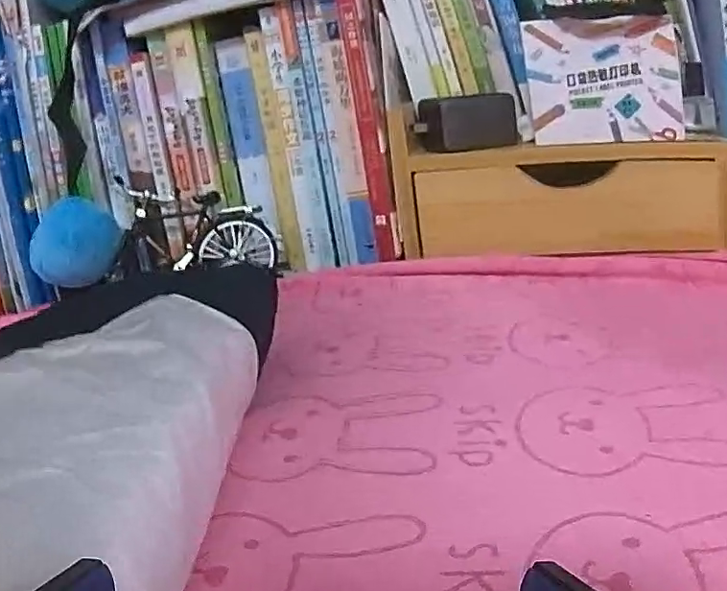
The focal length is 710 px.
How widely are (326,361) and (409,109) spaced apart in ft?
0.757

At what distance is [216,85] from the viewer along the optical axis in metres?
0.573

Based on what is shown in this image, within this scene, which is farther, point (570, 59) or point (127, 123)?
point (127, 123)

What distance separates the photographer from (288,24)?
1.791 ft

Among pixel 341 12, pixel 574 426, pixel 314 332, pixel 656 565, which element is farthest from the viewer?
pixel 341 12

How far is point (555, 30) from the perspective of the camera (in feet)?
1.601

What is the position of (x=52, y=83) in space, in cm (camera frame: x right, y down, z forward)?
(-25.8, -18.8, 55.5)

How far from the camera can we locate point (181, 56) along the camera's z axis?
56.0 centimetres

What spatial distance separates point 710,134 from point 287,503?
42.0cm

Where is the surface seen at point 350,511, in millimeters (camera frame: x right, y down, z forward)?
(-5, 81, 264)

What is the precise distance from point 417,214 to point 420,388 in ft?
0.692

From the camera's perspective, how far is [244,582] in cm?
22.9

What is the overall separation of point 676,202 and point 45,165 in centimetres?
50.4

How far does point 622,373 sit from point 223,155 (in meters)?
0.382

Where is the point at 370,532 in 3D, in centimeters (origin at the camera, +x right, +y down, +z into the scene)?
(0.3, 8.4, 24.8)

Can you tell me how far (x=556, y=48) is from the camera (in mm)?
492

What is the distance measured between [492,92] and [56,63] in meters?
0.362

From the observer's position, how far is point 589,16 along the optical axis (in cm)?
48.0

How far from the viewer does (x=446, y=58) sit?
56.3 cm

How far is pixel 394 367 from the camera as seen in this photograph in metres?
0.386

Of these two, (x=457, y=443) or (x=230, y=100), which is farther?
(x=230, y=100)

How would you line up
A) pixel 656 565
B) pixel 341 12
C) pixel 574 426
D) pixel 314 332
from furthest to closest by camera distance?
pixel 341 12 > pixel 314 332 > pixel 574 426 > pixel 656 565

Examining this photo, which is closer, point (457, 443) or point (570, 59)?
point (457, 443)
